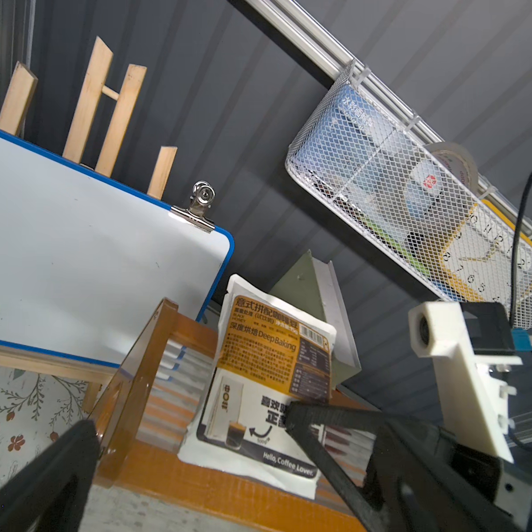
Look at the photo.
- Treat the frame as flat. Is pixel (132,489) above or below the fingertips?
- In the frame, pixel (132,489) is below the fingertips.
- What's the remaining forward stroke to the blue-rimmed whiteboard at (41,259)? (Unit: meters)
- Close to 0.212m.
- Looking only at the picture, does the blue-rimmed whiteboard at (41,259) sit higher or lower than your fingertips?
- In the picture, the blue-rimmed whiteboard at (41,259) appears higher than the fingertips.
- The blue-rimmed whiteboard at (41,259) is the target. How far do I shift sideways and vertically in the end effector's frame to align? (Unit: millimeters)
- Shift 196mm to the left and 45mm down.
